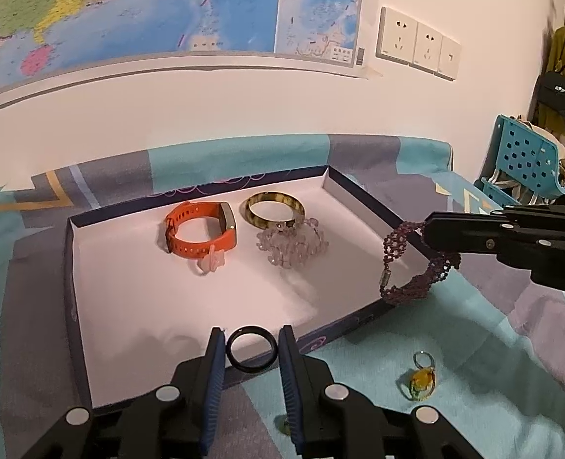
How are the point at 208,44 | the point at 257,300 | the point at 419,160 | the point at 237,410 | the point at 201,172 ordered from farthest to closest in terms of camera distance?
the point at 419,160 → the point at 201,172 → the point at 208,44 → the point at 257,300 → the point at 237,410

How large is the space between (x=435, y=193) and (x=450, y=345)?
291 millimetres

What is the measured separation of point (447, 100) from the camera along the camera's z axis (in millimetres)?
541

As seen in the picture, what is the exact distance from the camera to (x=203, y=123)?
341 millimetres

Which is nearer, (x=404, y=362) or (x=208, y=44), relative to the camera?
(x=404, y=362)

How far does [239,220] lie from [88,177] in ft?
0.584

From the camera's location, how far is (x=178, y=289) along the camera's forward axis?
0.214m

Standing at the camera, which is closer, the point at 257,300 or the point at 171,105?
the point at 257,300

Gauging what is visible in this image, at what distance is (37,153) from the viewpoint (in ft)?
0.806

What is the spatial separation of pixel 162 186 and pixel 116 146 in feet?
0.248

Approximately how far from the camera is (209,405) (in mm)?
72

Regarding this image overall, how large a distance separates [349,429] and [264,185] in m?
0.286

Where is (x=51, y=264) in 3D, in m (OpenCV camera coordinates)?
(-0.203, 0.026, 0.206)

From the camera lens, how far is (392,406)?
0.163 meters

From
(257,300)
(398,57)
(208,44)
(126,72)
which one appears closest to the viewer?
(257,300)

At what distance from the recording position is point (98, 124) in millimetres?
274

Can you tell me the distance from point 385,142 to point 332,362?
0.418m

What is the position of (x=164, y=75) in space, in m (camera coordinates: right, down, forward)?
(-0.125, -0.175, 0.285)

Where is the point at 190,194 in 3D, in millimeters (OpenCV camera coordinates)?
(-89, -36, 284)

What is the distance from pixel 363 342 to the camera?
0.203 meters

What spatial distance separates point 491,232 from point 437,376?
0.391ft

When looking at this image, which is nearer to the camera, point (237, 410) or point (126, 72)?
point (237, 410)

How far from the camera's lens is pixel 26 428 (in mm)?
100
